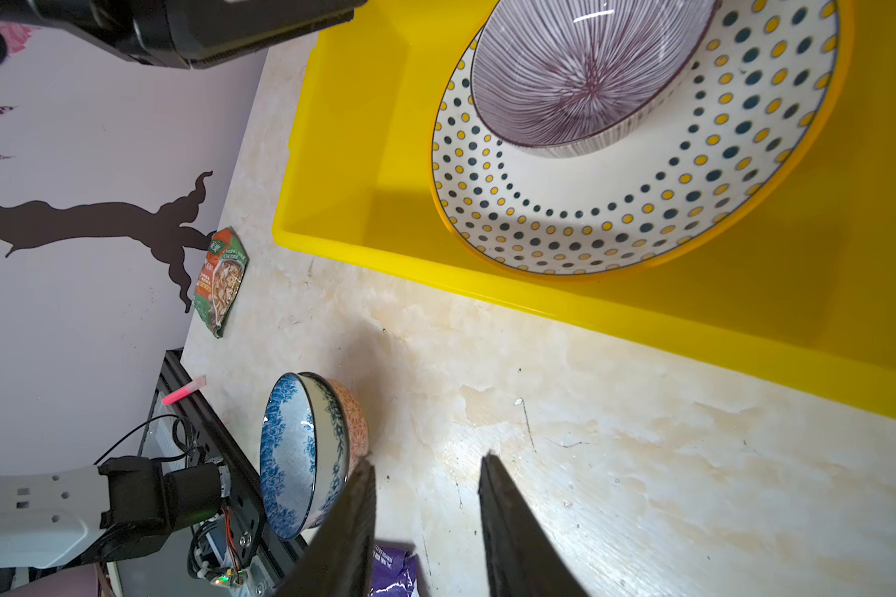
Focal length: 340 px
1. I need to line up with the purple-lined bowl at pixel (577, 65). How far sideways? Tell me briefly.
9.9 centimetres to the right, approximately.
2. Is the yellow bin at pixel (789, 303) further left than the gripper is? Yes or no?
No.
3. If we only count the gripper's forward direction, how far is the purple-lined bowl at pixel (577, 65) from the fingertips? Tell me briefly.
18.4 centimetres along the approach axis.
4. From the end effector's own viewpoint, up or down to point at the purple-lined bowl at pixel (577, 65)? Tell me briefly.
Up in the wrist-cam view.
